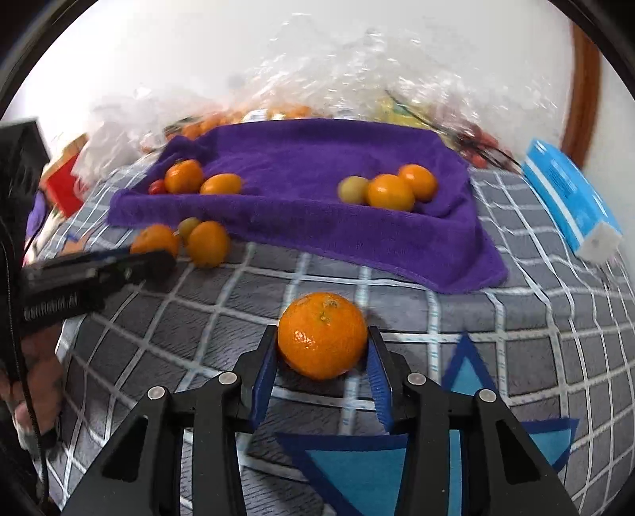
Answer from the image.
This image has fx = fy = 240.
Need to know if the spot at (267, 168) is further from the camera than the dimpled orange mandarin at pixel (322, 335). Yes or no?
Yes.

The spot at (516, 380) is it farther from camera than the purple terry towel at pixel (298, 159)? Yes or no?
No.

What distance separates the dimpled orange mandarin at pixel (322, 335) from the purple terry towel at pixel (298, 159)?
23.2 centimetres.

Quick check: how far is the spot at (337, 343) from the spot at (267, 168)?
22.4 centimetres.

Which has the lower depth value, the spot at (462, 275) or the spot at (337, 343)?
The spot at (337, 343).

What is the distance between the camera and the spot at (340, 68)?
30.1 centimetres.

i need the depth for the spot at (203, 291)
15.0 centimetres.

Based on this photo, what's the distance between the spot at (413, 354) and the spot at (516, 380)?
6.6 centimetres.

